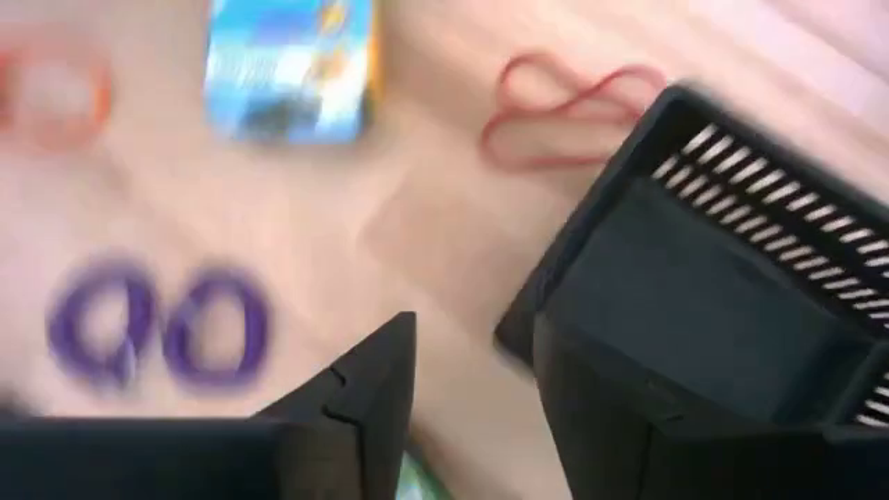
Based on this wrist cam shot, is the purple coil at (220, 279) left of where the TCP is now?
yes
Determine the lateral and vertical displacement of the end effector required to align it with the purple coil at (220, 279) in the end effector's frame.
left 4.5 inches, down 1.2 inches
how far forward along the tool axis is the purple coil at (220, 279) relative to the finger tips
3.9 inches
